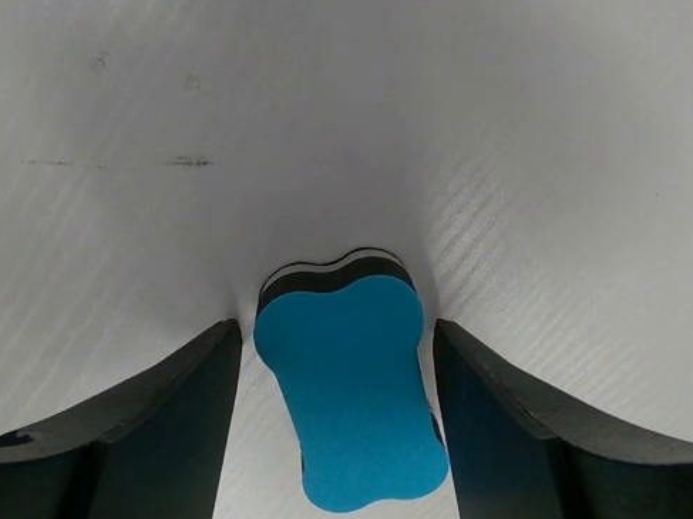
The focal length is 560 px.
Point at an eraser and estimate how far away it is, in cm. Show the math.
Pixel: (352, 387)
Endpoints: (283, 394), (422, 367)
Size in pixels = √((422 − 283)² + (394 − 367)²) = 142 px
Physical size ≈ 3.5 cm
Depth = focal length × physical size ÷ size in pixels = 560 × 3.5 ÷ 142 = 13.8 cm
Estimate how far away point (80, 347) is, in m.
0.149
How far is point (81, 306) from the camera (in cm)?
14.4
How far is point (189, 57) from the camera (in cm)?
12.2
